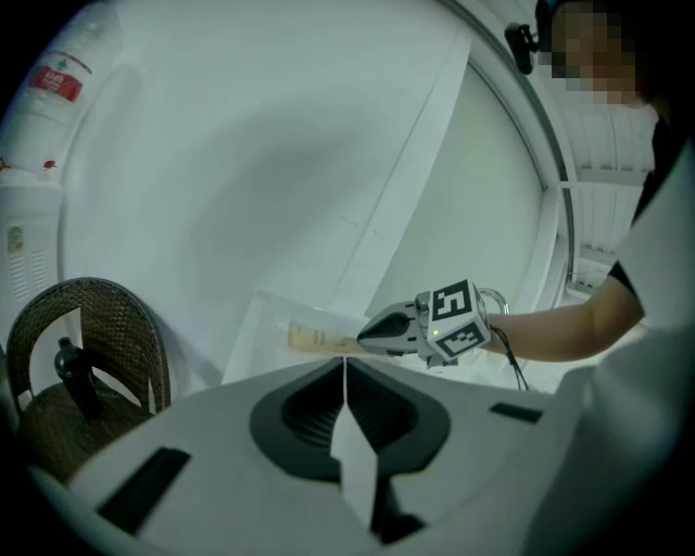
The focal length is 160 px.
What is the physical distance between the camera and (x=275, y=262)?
30.5 centimetres

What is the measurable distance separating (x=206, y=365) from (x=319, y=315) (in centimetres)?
32.9

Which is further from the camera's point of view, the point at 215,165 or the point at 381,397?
the point at 215,165

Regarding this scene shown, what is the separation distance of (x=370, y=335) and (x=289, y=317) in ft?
0.513

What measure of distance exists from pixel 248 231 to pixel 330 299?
0.715ft

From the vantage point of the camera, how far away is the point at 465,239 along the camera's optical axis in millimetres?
653

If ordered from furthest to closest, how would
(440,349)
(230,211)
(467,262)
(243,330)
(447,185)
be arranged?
(467,262) > (447,185) > (230,211) > (243,330) > (440,349)

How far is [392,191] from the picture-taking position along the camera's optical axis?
1.096ft

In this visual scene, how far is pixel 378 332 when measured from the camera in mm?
277

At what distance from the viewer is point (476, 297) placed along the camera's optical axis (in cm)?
16.6

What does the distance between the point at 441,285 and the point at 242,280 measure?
73.1cm

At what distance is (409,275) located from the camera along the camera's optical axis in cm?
60.1

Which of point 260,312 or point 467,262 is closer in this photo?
point 260,312

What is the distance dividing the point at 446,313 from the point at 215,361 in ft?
1.620

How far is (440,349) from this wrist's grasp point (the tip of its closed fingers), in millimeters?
135

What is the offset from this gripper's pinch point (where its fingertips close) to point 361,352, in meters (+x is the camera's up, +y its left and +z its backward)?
(-0.079, -0.017, -0.166)

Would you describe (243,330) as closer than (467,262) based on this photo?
Yes

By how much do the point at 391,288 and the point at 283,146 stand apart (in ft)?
1.728

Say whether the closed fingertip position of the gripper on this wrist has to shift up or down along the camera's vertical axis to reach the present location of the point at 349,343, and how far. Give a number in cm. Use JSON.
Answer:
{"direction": "down", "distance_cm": 6.2}

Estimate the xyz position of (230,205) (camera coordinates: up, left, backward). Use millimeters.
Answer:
(135, 217, -253)

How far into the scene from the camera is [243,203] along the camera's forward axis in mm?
259

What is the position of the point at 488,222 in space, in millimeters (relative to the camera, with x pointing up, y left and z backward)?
(296, -745, -685)

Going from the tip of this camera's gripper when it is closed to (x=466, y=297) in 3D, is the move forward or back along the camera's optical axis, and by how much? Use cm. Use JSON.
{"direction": "forward", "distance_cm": 6.2}

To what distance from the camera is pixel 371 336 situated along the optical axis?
26.4cm

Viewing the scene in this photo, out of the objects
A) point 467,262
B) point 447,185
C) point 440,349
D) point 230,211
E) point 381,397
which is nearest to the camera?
point 381,397

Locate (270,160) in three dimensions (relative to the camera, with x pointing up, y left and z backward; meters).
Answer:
(0.220, 0.142, -0.251)

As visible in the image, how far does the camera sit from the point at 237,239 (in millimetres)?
273
